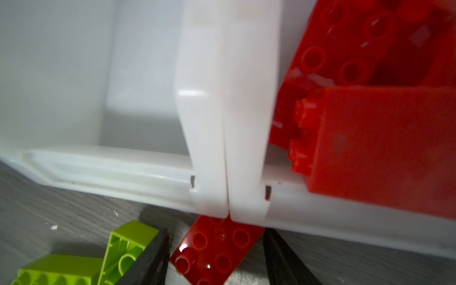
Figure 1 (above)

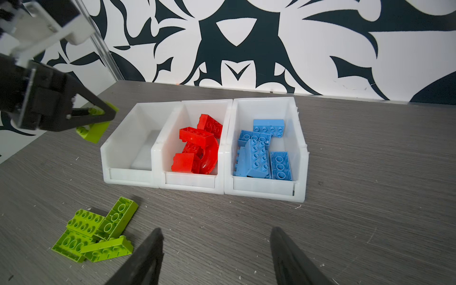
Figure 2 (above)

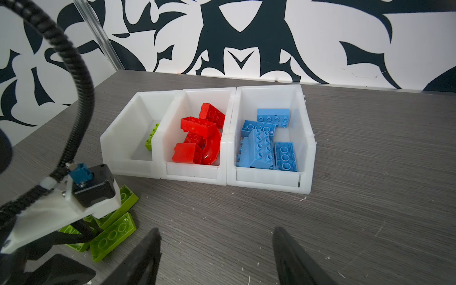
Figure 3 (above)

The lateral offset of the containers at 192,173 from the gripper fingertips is 4.0 cm left.
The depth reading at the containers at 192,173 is 26.4 cm.
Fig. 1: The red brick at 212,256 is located 1.1 cm from the end effector's fingertips.
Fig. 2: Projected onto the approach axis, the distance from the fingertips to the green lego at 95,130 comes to 17.6 cm.
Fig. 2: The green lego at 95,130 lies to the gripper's left.
